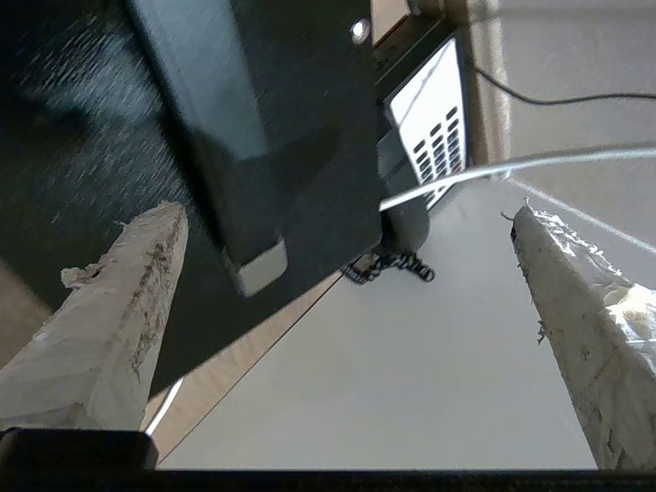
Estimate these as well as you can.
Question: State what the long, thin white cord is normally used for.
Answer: Carrying power or data

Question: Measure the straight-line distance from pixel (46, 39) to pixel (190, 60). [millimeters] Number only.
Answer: 40

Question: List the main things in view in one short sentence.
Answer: There are two worn, tape-wrapped gripper fingers, a large black panel-like object, white and dark cords, a white item with dark slots, and a pale grey surface.

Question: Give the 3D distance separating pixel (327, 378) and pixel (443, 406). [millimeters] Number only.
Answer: 129

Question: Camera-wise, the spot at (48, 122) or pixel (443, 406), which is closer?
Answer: spot at (48, 122)

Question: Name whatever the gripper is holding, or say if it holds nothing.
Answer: Nothing

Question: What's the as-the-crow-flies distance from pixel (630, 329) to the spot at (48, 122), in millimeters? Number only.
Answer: 158

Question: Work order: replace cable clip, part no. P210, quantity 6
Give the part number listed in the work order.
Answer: P210

